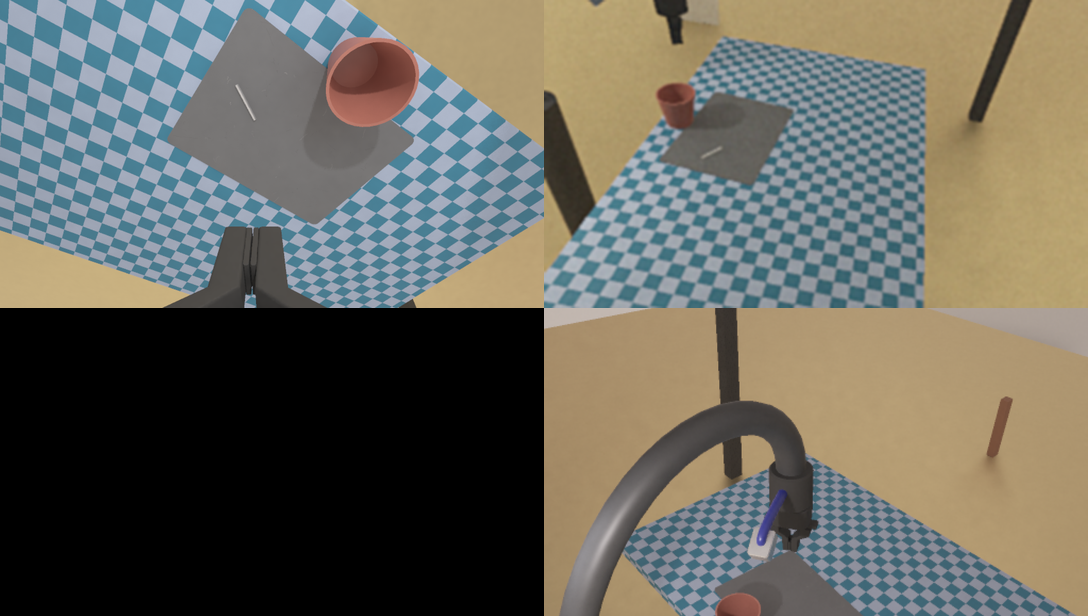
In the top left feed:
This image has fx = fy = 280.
Operator: For alignment with the cup located at (370, 80), how should the TCP move sideways and vertically in the tool frame (centimetres)?
Robot: 11.9cm right, 0.0cm up
Operator: How far forward of the tool tip is the cup located at (370, 80), along the tool axis (centimetres)?
Robot: Around 23.6cm
Operator: Along the direction of approach, how far does the driver bit located at (245, 102) lie ahead of the tips (centimetres)?
Robot: Around 24.2cm
Operator: The driver bit located at (245, 102): left or right of the hand?
Robot: Left
